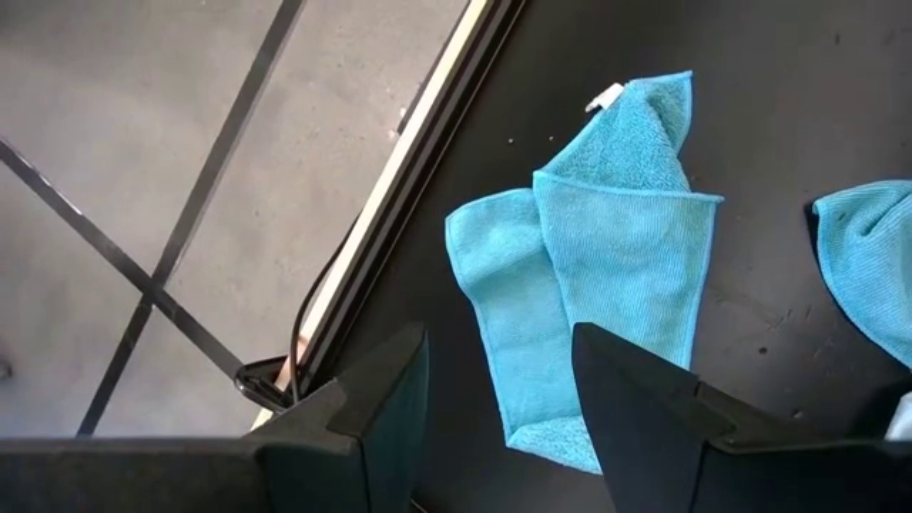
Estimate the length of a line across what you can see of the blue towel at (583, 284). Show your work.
True size ≈ 17.4 cm
Opposite edges: (476, 311), (708, 253)
Size in pixels = sqrt((708 - 476)^2 + (311 - 253)^2) = 239 px
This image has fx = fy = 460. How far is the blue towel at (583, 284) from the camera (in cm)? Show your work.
Distance from the camera = focal length * true size / size in pixels = 460 * 17.4 / 239 = 33.5 cm
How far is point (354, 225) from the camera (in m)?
0.429
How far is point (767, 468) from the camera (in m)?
0.048
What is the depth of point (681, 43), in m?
0.333
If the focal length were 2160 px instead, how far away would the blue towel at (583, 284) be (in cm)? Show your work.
Distance from the camera = focal length * true size / size in pixels = 2160 * 17.4 / 239 = 157.3 cm
